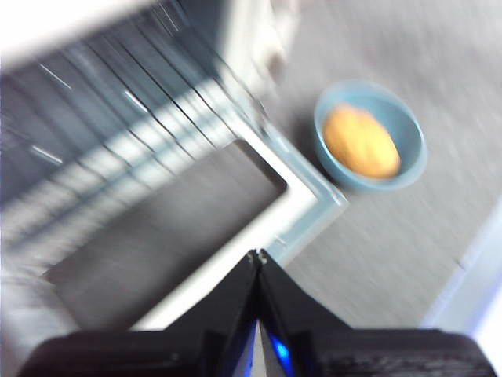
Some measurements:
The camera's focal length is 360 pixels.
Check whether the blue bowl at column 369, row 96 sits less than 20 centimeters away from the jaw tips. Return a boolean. false
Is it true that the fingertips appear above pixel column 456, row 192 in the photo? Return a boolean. false
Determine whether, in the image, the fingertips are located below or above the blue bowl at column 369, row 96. below
